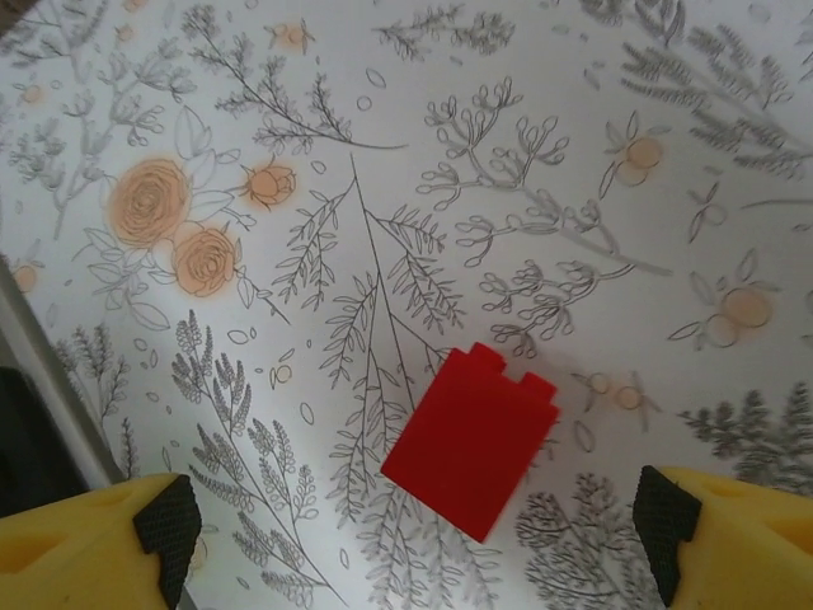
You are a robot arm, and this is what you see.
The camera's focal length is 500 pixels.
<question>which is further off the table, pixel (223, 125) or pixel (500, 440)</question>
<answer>Pixel (500, 440).</answer>
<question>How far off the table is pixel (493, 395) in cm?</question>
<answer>3.2 cm.</answer>
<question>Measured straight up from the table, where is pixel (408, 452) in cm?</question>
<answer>3.2 cm.</answer>
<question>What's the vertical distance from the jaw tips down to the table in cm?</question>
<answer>6.5 cm.</answer>
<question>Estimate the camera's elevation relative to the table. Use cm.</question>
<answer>16.1 cm.</answer>
